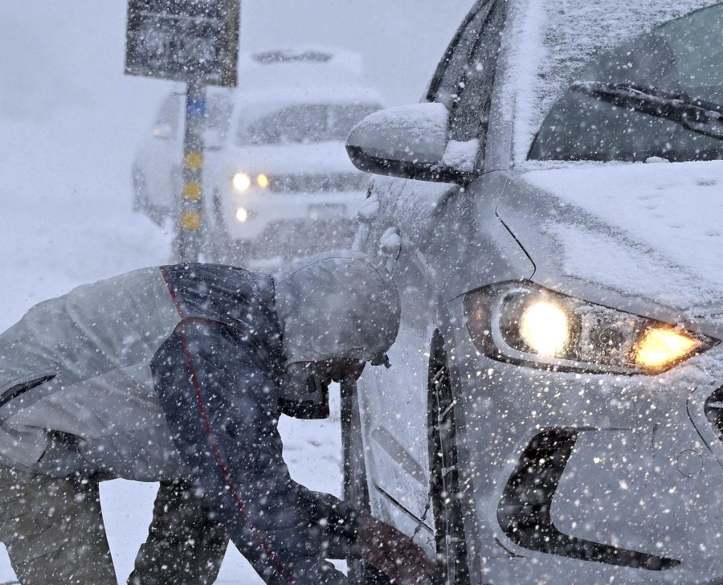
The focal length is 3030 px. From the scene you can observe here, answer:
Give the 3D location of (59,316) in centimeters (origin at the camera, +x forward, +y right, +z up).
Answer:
(693, -69, -5)

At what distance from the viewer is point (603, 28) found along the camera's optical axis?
7128 mm

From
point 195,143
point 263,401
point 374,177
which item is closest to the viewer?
point 263,401

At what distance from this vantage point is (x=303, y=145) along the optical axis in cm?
2463

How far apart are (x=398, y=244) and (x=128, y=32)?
1076 centimetres

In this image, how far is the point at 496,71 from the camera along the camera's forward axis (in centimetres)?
732

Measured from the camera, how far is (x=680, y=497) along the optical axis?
4968 mm

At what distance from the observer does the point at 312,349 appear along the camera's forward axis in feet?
21.1

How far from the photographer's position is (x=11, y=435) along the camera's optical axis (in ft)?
22.1

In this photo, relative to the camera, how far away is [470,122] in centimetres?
770

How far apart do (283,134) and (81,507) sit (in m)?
18.3

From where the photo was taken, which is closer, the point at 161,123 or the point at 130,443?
the point at 130,443

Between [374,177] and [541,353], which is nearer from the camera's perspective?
[541,353]

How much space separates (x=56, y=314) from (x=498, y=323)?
5.52ft

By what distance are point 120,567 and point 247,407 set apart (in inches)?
137

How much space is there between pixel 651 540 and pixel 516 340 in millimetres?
596

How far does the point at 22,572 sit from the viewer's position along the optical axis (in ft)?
22.9

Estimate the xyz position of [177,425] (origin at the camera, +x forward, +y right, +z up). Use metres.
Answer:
(6.25, -0.38, -0.27)

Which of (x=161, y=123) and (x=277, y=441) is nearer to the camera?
(x=277, y=441)

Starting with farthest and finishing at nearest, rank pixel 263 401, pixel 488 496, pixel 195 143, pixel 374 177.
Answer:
pixel 195 143 → pixel 374 177 → pixel 263 401 → pixel 488 496

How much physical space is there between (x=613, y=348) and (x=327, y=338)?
1326mm

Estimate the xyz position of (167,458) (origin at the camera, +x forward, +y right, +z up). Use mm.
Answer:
(6811, -436, -373)

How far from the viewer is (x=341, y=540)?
6921mm
